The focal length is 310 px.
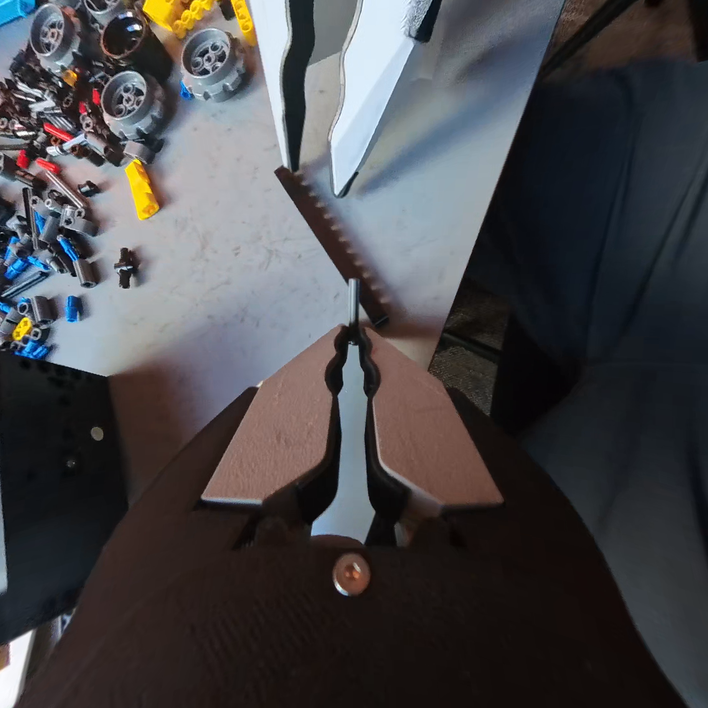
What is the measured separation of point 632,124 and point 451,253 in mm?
218

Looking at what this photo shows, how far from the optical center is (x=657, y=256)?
218mm

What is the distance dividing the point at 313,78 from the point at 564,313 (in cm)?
25.3

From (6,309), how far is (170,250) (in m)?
0.112

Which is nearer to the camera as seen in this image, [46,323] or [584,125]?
[46,323]

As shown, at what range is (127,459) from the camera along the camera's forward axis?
17.0 cm

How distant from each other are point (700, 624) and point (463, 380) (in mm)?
616

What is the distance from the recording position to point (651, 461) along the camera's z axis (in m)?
0.201

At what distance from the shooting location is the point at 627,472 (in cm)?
20.5

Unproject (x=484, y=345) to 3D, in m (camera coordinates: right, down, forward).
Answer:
(0.297, -0.016, 0.702)

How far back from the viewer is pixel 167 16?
194 mm

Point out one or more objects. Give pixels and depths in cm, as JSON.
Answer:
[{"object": "black box", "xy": [54, 449], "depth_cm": 13.4}, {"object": "black toothed rack", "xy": [332, 245], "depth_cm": 16.3}, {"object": "grey table", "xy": [241, 269], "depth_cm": 17.2}, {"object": "thin dark grey axle", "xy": [352, 303], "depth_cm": 14.2}]

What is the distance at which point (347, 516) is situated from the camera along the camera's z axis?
0.145m

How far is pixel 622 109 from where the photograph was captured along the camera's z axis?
0.238m

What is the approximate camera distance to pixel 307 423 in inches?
3.25

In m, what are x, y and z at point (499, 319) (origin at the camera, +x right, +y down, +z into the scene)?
(0.360, -0.082, 0.762)

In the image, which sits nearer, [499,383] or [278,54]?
[278,54]

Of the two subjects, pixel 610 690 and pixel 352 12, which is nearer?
pixel 610 690
